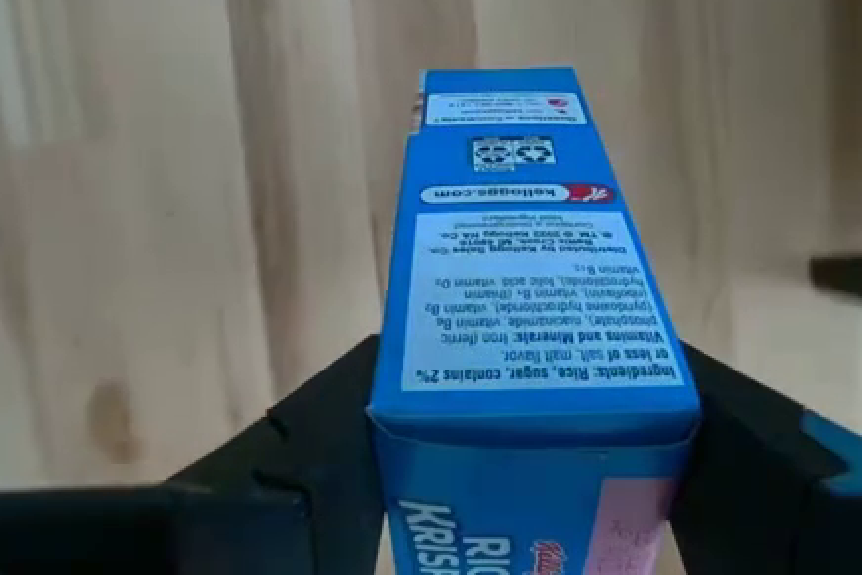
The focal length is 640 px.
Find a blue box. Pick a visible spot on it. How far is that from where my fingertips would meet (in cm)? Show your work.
Where the fingertips would meet: at (523, 359), depth ≈ 10.9 cm
Blue box: at (536, 410), depth ≈ 7.7 cm
Forward = object depth - fingertip depth = 7.7 - 10.9 = -3.2 cm
Right of the fingertips ≈ -0.1 cm
Down from the fingertips ≈ 0.1 cm
Total distance = √(forward² + right² + down²) = √((-3.2)² + (-0.1)² + 0.1²) = 3.2 cm
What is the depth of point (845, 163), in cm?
23.2
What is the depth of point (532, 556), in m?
0.09
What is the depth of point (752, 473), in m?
0.07
